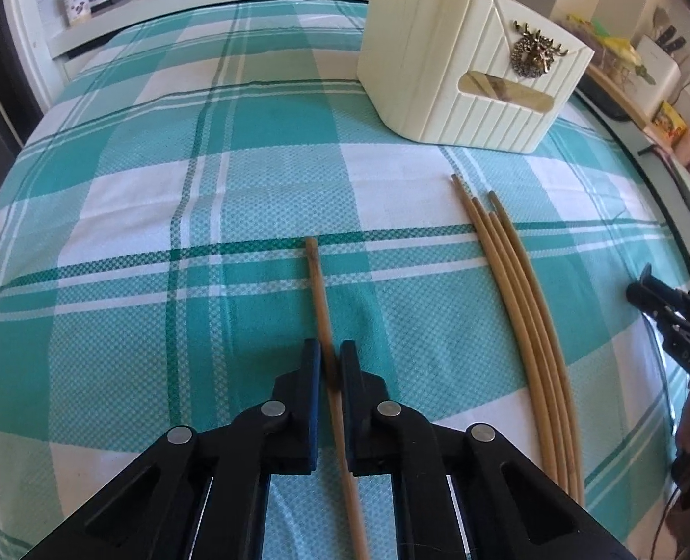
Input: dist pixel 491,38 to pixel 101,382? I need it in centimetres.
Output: 27.6 centimetres
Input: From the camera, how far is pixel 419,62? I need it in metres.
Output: 0.147 metres
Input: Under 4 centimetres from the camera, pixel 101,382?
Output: No
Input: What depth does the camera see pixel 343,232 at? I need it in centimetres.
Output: 15.5 centimetres
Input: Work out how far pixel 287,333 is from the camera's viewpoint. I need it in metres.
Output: 0.128 metres
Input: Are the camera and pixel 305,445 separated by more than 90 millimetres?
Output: No
